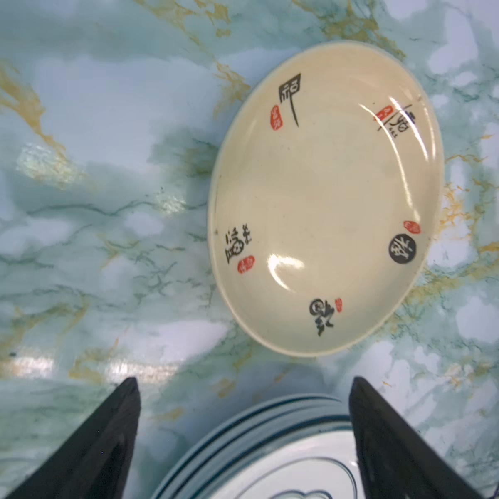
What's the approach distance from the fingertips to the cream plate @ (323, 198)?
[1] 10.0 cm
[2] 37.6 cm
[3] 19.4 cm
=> [1] 10.0 cm
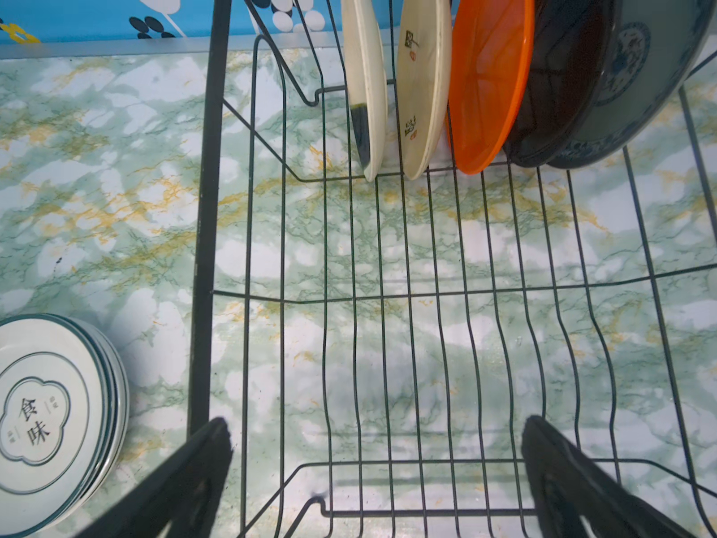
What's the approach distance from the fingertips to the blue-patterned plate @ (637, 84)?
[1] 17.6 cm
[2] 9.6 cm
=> [1] 17.6 cm
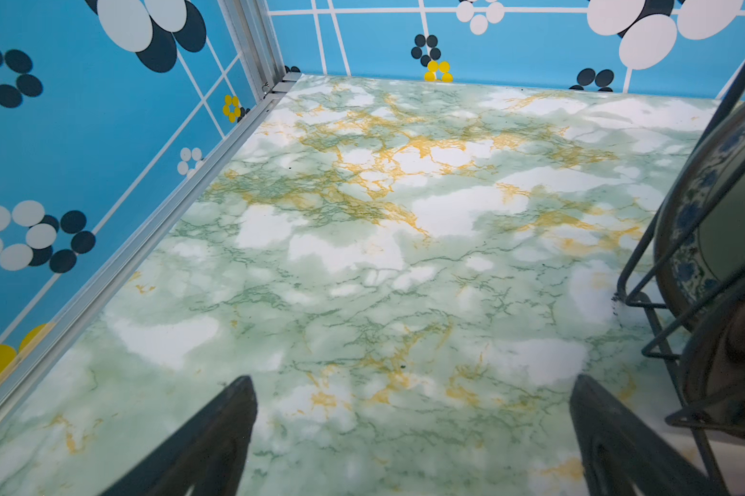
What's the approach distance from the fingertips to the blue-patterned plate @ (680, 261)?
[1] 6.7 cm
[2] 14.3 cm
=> [1] 6.7 cm
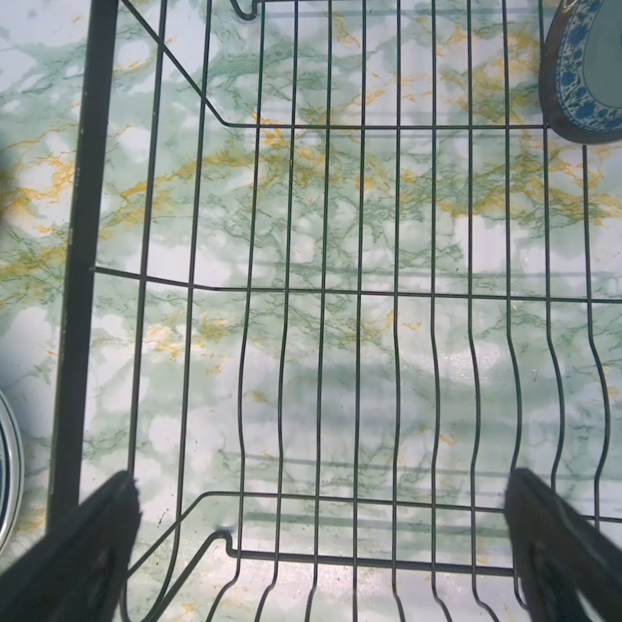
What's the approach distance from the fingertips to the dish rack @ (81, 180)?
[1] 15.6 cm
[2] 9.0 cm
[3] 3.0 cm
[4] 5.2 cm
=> [2] 9.0 cm
